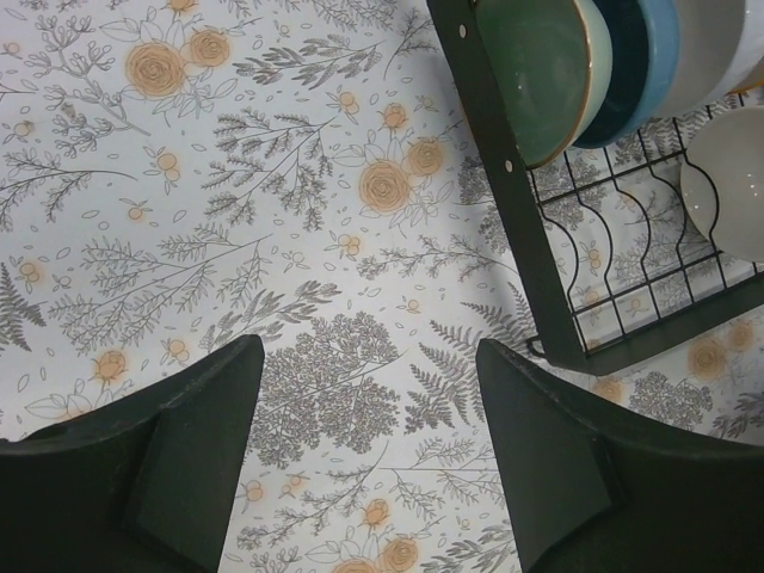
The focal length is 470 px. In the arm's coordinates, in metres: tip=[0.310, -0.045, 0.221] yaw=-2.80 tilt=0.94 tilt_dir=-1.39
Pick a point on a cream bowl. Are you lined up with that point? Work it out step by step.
Cream bowl: pixel (728, 148)
Going straight down, the gripper lands at: (314, 327)
Error right in the picture ~ 0.311 m
Error up in the picture ~ 0.138 m
Picture right, in the arm's axes = (cos(yaw), sin(yaw)) = (cos(-2.80), sin(-2.80)) = (-0.942, -0.335)
Picture up, in the arm's axes = (-sin(yaw), cos(yaw)) = (0.335, -0.942)
Move = error right * picture right + error up * picture up = 0.311 * (-0.942, -0.335) + 0.138 * (0.335, -0.942) = (-0.247, -0.234) m
Goal = tip + move = (0.310, -0.045) + (-0.247, -0.234) = (0.063, -0.279) m
Distance to move = sqrt((-0.247)**2 + (-0.234)**2) = 0.340 m
Lined up (within 0.02 m)? 0.340 >= 0.02, so no
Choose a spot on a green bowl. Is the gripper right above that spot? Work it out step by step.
Green bowl: pixel (547, 47)
Going straight down, the gripper lands at: (314, 327)
Error right in the picture ~ 0.134 m
Error up in the picture ~ 0.176 m
Picture right, in the arm's axes = (cos(yaw), sin(yaw)) = (cos(-2.80), sin(-2.80)) = (-0.942, -0.335)
Picture up, in the arm's axes = (-sin(yaw), cos(yaw)) = (0.335, -0.942)
Move = error right * picture right + error up * picture up = 0.134 * (-0.942, -0.335) + 0.176 * (0.335, -0.942) = (-0.067, -0.211) m
Goal = tip + move = (0.310, -0.045) + (-0.067, -0.211) = (0.243, -0.256) m
Distance to move = sqrt((-0.067)**2 + (-0.211)**2) = 0.221 m
Lined up (within 0.02 m)? 0.221 >= 0.02, so no
